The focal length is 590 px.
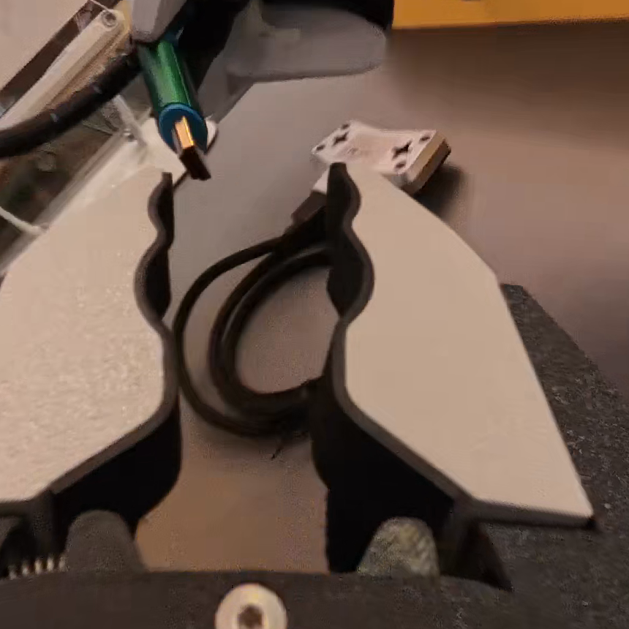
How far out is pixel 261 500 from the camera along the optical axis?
0.28 m

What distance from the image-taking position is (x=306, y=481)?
27.6cm

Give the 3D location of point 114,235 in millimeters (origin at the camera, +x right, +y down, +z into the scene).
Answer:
(-35, -14, 98)

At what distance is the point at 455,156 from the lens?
332mm

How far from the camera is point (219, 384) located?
0.32 meters

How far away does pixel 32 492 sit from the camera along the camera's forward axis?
6.4 cm

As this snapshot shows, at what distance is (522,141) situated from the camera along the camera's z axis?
31.1 cm

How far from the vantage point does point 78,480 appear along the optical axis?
0.07m

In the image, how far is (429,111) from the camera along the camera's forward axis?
36.5 centimetres

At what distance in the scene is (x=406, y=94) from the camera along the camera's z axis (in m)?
0.39
